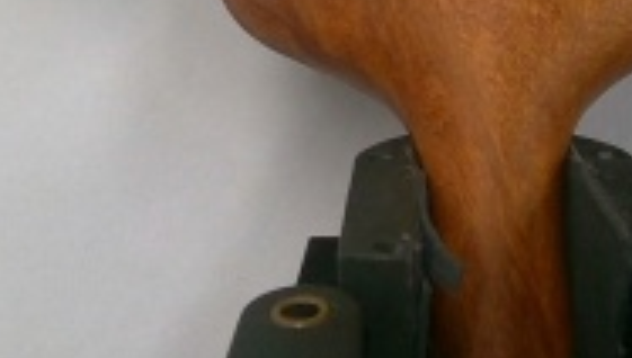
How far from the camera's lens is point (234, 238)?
14.0 centimetres

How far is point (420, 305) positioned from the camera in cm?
7.5

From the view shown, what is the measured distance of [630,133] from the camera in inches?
5.28

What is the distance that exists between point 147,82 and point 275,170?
0.112ft

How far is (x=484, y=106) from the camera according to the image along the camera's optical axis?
0.082 m

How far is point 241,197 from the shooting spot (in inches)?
5.63

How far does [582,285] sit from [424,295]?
0.018 metres

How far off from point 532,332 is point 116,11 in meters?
0.119

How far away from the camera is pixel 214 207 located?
0.143 meters

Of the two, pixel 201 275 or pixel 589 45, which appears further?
pixel 201 275

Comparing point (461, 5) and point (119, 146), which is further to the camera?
point (119, 146)

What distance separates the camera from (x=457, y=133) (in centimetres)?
8.3

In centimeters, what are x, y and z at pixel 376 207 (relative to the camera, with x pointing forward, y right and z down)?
(8.2, 0.7, 0.3)

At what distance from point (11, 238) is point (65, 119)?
0.026m

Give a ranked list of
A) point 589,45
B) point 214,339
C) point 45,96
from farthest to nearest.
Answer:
point 45,96
point 214,339
point 589,45

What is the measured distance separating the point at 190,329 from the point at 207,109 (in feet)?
0.144

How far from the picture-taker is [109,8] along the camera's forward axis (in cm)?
16.4

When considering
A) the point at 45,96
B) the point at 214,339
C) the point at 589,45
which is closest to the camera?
the point at 589,45

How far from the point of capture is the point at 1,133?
157 millimetres

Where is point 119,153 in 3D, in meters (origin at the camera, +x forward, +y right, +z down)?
(0.151, -0.038, -0.005)

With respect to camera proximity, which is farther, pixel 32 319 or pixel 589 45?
pixel 32 319

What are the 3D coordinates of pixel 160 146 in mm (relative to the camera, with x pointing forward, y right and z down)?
(150, -30, -6)
